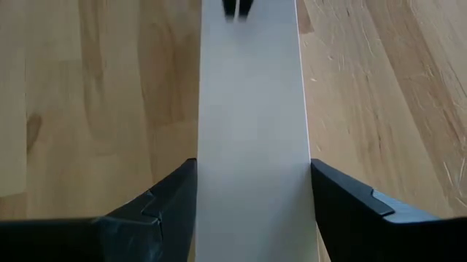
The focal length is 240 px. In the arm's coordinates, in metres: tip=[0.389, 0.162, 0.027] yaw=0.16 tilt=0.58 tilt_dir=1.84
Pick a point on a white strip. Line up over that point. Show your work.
White strip: at (257, 228)
Spot straight below the gripper: (256, 171)
Gap right in the image ~ -0.001 m
Gap up in the image ~ -0.023 m
Image right, in the arm's axes = (cos(yaw), sin(yaw)) = (cos(0.16), sin(0.16)) = (0.987, 0.159)
Image up, in the arm's axes = (-sin(yaw), cos(yaw)) = (-0.159, 0.987)
Move = gap right * image right + gap up * image up = -0.001 * (0.987, 0.159) + (-0.023) * (-0.159, 0.987) = (0.003, -0.023) m
New position = tip + move = (0.389, 0.162) + (0.003, -0.023) = (0.392, 0.139) m
Distance to move = sqrt(0.003**2 + (-0.023)**2) = 0.023 m
Lined up to begin with (within 0.02 m)? 0.023 >= 0.02, so no
